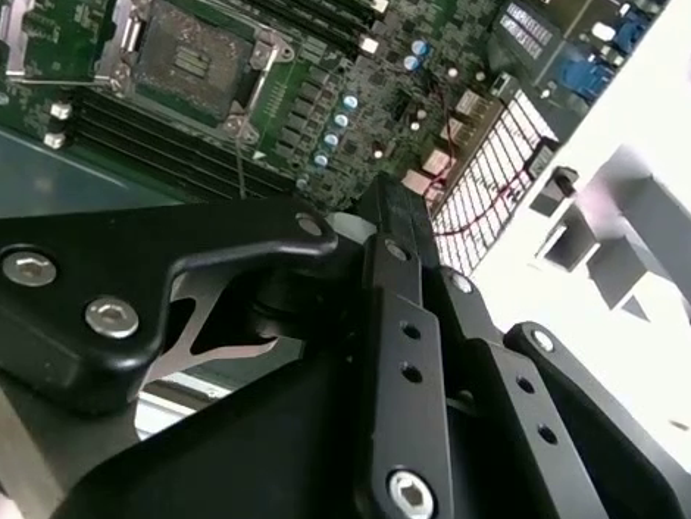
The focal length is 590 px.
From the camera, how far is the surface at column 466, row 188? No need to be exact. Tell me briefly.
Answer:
The estimated depth of the surface at column 466, row 188 from the camera is 31 cm.
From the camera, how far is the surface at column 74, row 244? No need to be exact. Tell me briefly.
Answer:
The estimated depth of the surface at column 74, row 244 from the camera is 8 cm.
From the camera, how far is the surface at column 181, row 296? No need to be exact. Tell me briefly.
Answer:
The estimated depth of the surface at column 181, row 296 from the camera is 9 cm.
